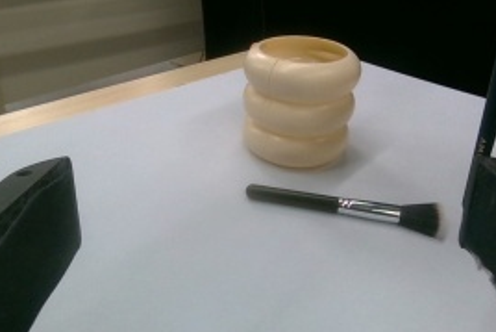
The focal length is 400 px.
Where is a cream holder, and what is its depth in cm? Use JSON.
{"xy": [302, 101], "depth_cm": 32.9}
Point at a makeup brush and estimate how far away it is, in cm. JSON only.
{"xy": [348, 206], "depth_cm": 31.1}
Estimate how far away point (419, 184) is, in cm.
35.2
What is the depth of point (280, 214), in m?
0.315
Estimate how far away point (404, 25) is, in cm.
106.2
